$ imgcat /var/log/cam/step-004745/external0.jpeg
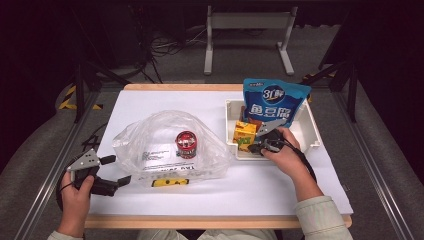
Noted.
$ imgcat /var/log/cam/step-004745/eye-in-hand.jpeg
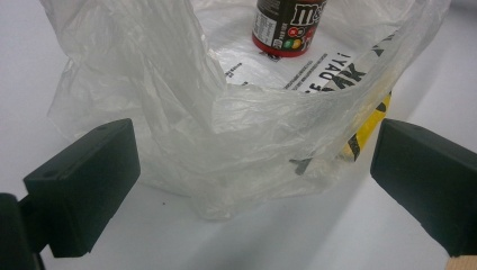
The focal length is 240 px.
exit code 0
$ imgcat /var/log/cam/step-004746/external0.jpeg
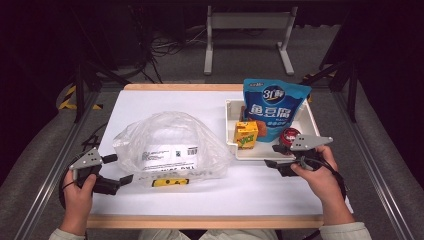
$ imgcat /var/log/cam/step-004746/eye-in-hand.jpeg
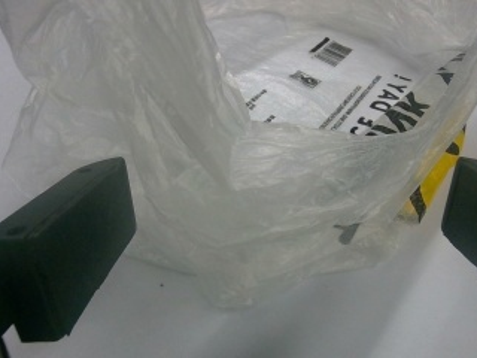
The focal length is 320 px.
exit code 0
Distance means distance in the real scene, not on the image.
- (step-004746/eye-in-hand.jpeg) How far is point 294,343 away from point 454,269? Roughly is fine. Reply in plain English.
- The actual distance between point 294,343 and point 454,269 is close to 4 inches.
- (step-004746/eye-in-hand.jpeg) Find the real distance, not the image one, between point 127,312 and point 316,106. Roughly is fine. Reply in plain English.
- Straight-line distance, point 127,312 to point 316,106: 7 inches.
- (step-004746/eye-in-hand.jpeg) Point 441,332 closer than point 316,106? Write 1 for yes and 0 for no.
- 1
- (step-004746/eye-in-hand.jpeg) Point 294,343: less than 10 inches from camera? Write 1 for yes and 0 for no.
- 1
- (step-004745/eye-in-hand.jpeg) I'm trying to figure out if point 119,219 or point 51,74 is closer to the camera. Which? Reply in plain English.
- Looking at point 119,219 and point 51,74, the camera sits closer to point 119,219.
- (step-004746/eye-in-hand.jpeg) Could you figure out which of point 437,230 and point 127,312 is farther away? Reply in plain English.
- Between point 437,230 and point 127,312, the one lying at greater depth is point 437,230.
